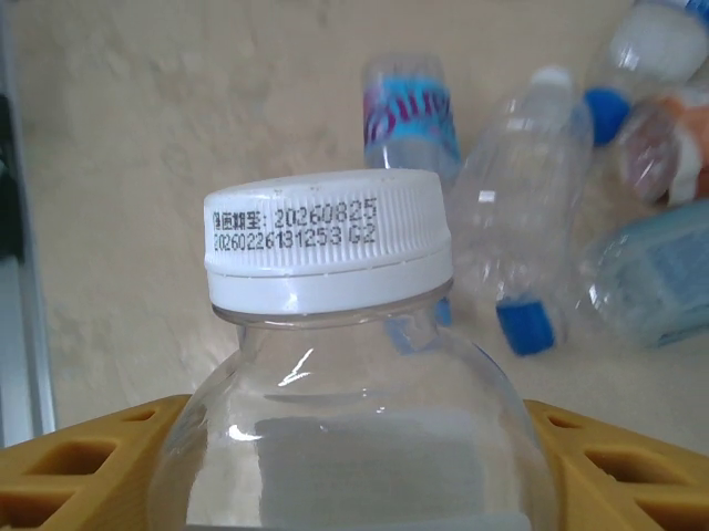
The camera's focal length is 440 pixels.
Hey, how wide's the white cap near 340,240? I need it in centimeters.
Around 2.3 centimeters
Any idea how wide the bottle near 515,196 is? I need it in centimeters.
Around 5.9 centimeters
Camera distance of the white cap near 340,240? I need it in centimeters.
Around 7.0 centimeters
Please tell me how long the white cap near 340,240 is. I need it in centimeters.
Around 4.4 centimeters
